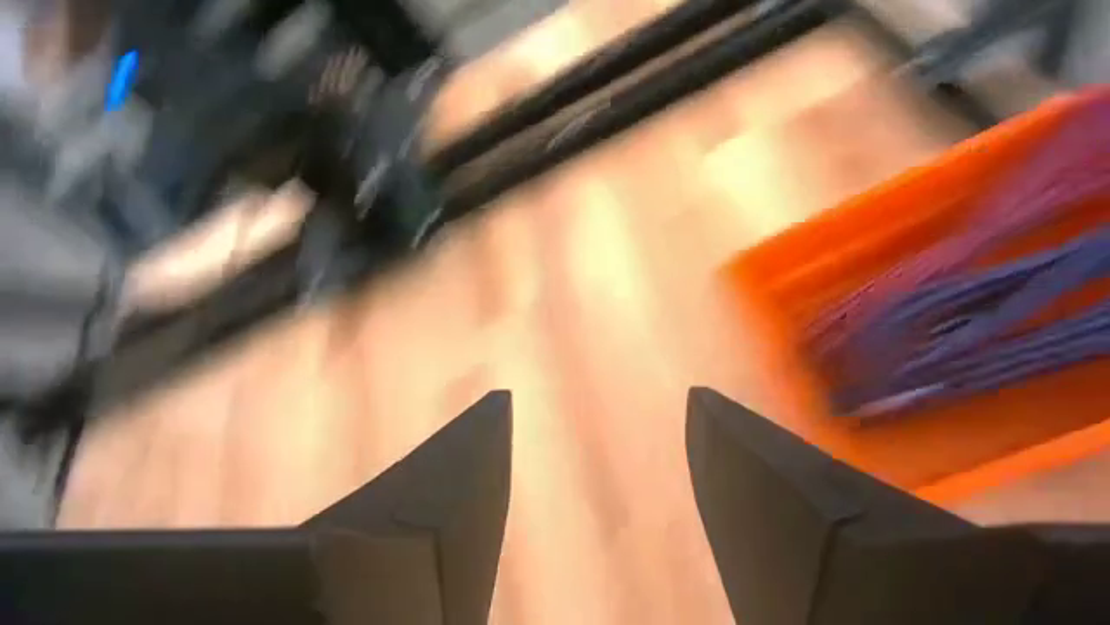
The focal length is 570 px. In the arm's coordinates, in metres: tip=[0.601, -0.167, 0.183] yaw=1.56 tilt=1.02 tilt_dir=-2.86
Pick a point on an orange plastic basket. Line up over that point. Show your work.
Orange plastic basket: at (920, 455)
Where the gripper would land: (752, 568)
Offset right in the picture: about 0.072 m
Offset up in the picture: about 0.028 m
Picture right, in the arm's axes = (cos(yaw), sin(yaw)) = (cos(1.56), sin(1.56)) = (0.011, 1.000)
Picture up, in the arm's axes = (-sin(yaw), cos(yaw)) = (-1.000, 0.011)
Move = offset right * picture right + offset up * picture up = 0.072 * (0.011, 1.000) + 0.028 * (-1.000, 0.011) = (-0.027, 0.072) m
Goal = tip + move = (0.601, -0.167) + (-0.027, 0.072) = (0.574, -0.095) m
Distance to move = sqrt((-0.027)^2 + 0.072^2) = 0.077 m
Already lined up (within 0.02 m)? 0.077 >= 0.02, so no
